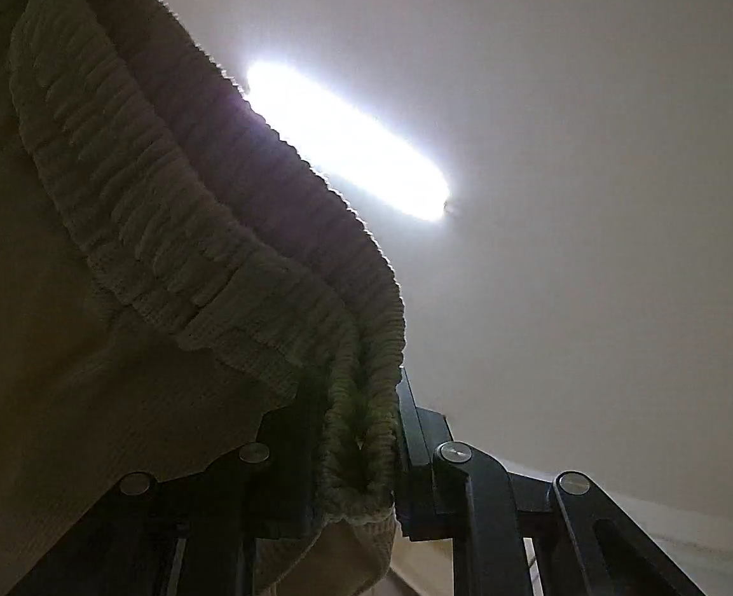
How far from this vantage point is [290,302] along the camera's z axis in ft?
0.366

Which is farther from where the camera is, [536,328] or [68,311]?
[536,328]

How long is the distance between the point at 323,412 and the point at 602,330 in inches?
26.97

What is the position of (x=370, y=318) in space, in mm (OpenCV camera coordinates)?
(1, 6, 111)

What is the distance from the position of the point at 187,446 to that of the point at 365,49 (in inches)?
23.82

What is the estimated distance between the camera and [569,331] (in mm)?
689

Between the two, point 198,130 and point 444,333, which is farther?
point 444,333

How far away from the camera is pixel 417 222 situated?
2.587ft

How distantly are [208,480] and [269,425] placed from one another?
0.024m

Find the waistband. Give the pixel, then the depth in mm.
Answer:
[198, 221], 101 mm

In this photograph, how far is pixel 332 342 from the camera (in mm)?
112

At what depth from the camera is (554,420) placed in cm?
96.3

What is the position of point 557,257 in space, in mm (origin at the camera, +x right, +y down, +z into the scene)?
(315, -63, 590)

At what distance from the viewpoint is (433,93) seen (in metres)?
0.516

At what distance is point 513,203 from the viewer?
0.578m

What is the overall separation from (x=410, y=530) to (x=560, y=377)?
0.874 meters

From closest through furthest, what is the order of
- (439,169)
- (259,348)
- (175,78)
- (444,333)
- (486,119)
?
(175,78) < (259,348) < (486,119) < (439,169) < (444,333)

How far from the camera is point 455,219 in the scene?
701 mm
